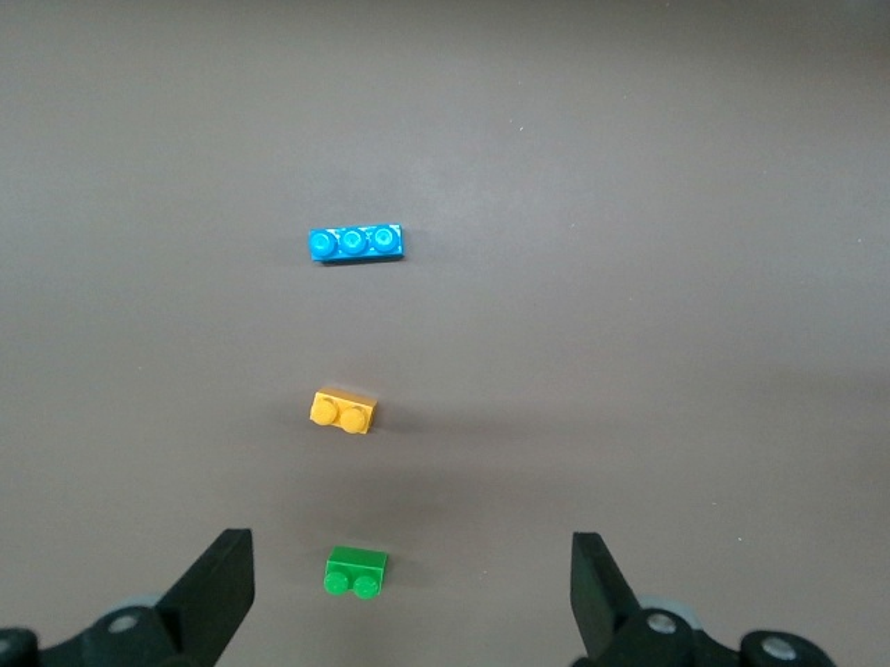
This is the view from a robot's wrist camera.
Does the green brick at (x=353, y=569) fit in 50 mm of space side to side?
Nope.
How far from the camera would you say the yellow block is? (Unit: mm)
561
